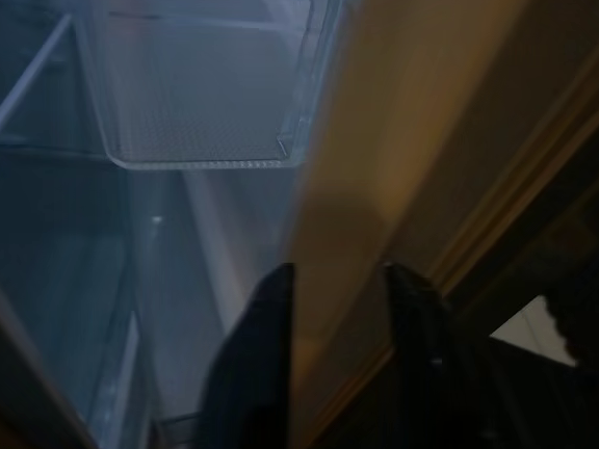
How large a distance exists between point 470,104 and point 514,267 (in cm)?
4.0

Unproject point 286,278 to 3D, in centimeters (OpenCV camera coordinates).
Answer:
(-0.3, 1.5, 11.2)

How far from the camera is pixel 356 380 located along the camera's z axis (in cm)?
13.3

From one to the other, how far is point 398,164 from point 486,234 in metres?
0.03

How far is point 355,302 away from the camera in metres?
0.12

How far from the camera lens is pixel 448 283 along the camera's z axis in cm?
10.5

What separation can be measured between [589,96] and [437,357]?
0.05 meters

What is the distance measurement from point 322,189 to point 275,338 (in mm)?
52

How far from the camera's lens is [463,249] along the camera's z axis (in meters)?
0.10

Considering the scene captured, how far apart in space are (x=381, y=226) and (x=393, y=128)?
0.085 feet

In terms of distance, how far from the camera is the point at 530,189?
81 millimetres

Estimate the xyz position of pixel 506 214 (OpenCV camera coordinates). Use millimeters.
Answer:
(44, -2, 86)

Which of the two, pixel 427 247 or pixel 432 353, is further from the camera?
pixel 427 247

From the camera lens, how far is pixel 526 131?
2.99 inches

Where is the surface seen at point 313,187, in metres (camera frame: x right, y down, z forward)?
(0.004, -0.011, 0.121)

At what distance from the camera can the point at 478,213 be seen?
0.09 m

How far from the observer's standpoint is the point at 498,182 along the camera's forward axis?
0.274 feet

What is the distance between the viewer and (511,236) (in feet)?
0.29
